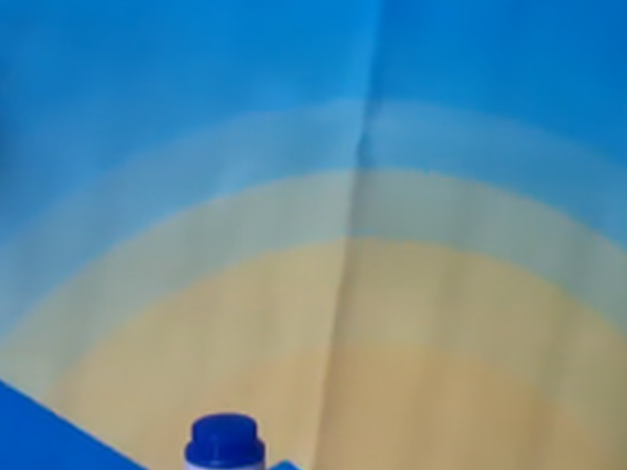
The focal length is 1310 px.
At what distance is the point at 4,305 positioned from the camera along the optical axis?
41.8 centimetres

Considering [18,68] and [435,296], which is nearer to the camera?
[18,68]

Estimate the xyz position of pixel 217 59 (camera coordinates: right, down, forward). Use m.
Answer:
(-0.031, -0.056, 0.422)

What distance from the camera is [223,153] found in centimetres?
42.5

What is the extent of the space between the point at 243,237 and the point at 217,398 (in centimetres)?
5.4

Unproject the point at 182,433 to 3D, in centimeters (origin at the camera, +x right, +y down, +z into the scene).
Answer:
(-4.3, 6.5, 43.2)

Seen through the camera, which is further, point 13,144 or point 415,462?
point 415,462

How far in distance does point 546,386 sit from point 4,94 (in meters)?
0.205

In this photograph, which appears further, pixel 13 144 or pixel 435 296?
pixel 435 296

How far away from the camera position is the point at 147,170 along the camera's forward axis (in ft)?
1.383

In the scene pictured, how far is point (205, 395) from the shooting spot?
43.2 cm

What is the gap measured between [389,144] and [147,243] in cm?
8.6

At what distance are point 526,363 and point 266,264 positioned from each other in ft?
0.312

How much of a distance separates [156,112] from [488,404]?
0.148 m

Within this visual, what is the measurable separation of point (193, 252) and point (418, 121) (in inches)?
3.38

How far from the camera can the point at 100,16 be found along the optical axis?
41.4 cm

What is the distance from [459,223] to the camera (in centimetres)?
44.1

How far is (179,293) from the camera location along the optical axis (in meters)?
0.427

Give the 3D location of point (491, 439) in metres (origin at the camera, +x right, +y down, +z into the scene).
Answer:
(0.060, 0.069, 0.450)

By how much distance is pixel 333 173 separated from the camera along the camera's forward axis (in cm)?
43.2

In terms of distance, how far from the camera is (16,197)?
1.362ft
